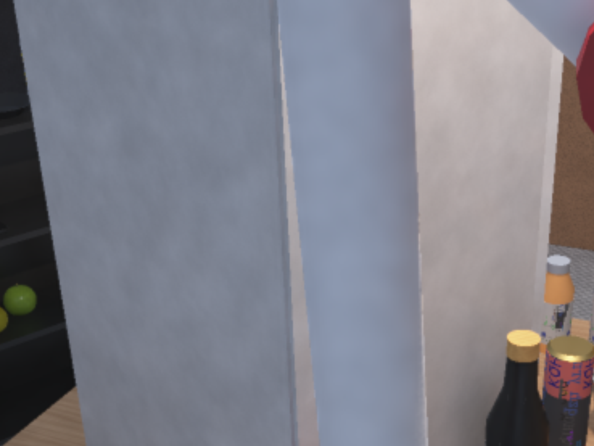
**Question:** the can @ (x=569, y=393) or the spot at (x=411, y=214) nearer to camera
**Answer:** the spot at (x=411, y=214)

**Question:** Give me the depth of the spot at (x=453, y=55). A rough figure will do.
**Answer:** 78 cm

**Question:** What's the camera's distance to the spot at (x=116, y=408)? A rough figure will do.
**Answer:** 101 cm

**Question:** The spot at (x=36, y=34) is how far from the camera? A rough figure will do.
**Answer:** 90 cm

